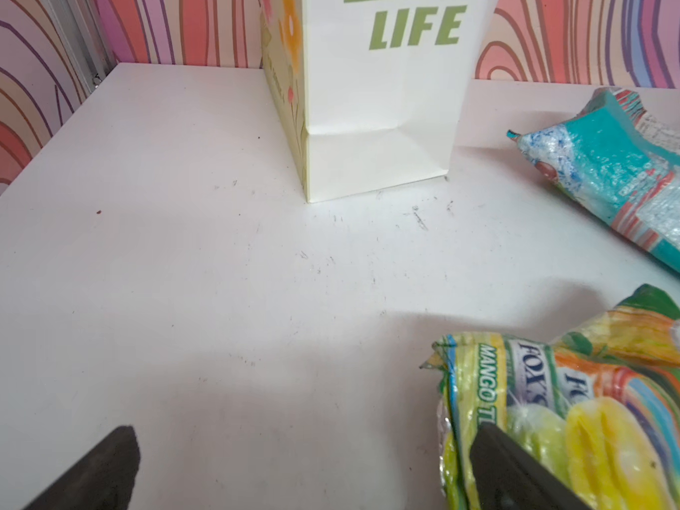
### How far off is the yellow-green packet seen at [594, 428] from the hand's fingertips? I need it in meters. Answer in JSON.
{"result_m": 0.101}

